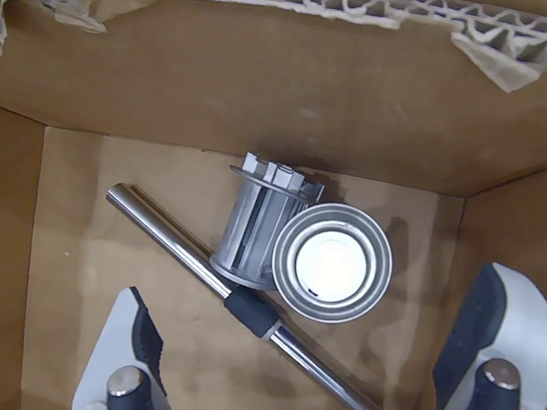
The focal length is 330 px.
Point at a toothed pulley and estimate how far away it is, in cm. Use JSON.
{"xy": [252, 228], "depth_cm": 17.7}
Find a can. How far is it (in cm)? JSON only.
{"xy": [331, 265], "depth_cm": 11.4}
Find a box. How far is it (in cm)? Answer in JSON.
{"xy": [303, 116], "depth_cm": 12.3}
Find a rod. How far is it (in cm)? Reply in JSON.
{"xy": [331, 381], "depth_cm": 20.8}
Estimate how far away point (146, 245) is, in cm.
22.3
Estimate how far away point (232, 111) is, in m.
0.13
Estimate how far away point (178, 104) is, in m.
0.13
